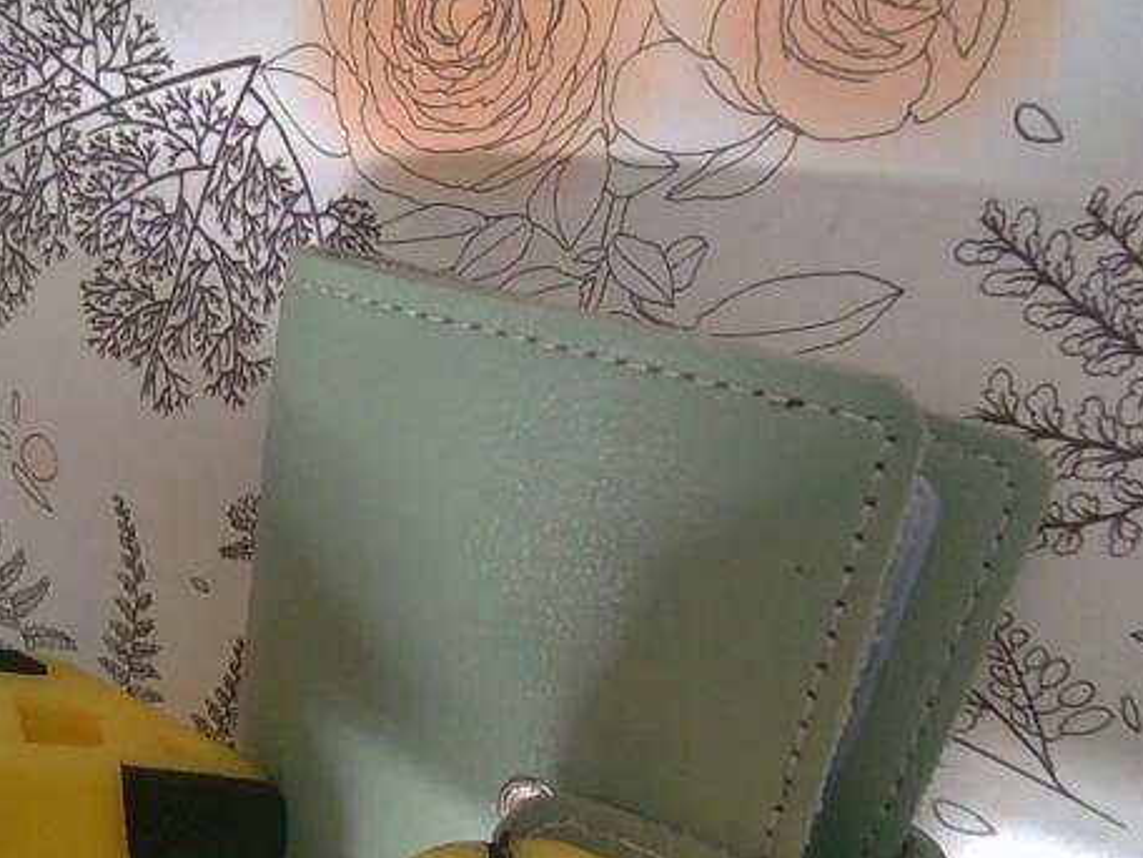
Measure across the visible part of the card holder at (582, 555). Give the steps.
Physical span ≈ 8.0 cm
Edges: (257, 548), (953, 708)
Apparent span = √((953 − 257)² + (708 − 548)²) = 714 px
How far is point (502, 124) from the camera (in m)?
0.110
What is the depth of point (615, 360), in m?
0.088
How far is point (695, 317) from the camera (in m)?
0.106
